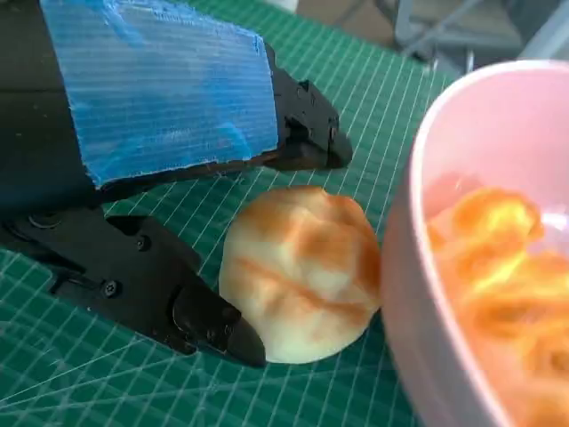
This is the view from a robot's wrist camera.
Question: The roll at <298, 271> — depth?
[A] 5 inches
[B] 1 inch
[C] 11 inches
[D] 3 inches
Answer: A

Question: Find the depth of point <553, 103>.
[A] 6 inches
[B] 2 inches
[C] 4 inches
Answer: A

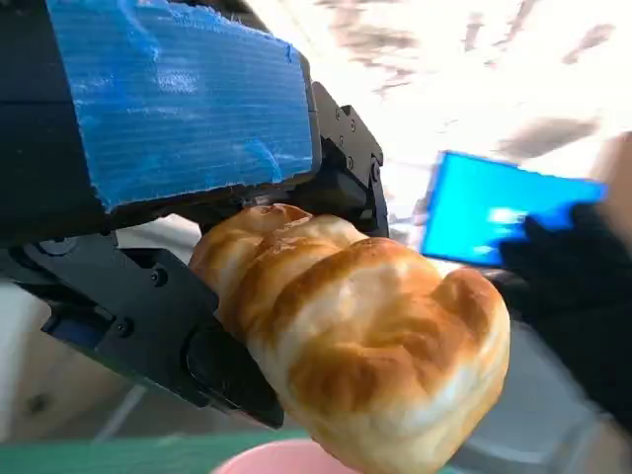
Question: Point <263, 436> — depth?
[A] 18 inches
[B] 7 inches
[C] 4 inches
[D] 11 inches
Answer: A

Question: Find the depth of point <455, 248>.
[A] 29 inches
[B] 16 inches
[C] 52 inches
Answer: C

